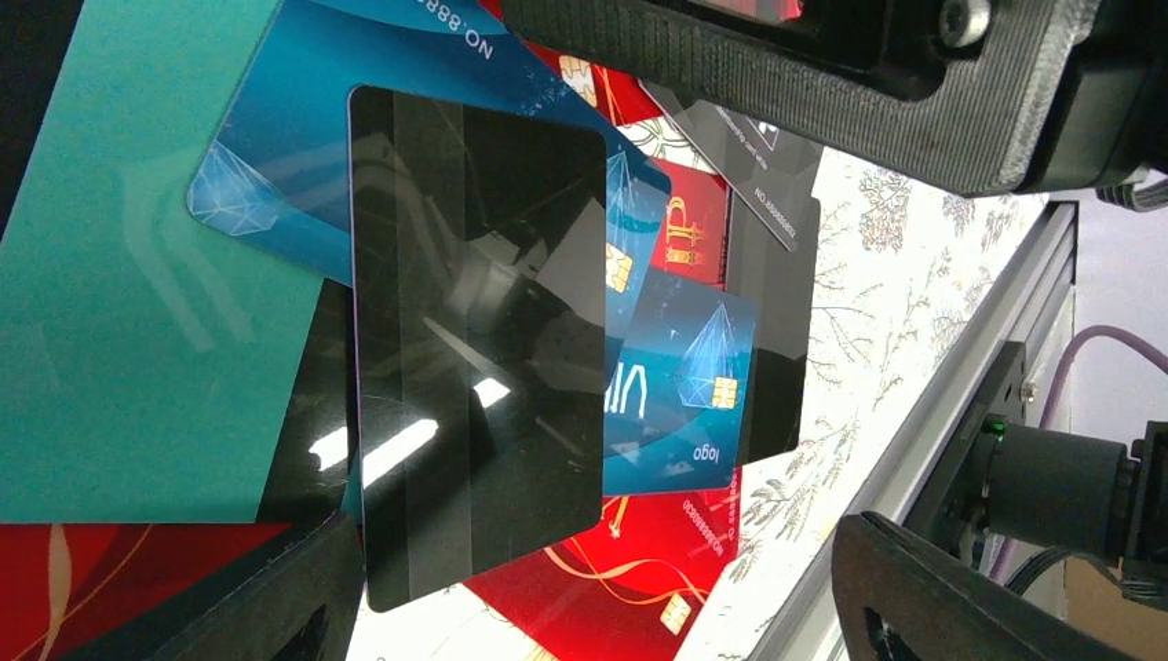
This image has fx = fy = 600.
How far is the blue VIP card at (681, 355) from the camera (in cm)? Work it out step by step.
Actual size ≈ 5.3 cm
Edge pixels: (661, 490), (693, 282)
Apparent size = sqrt((693 - 661)^2 + (490 - 282)^2) = 210 px
Depth = focal length * actual size / apparent size = 600 * 5.3 / 210 = 15.1 cm
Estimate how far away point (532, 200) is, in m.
0.11
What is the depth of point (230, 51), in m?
0.08
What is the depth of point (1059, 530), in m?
0.29
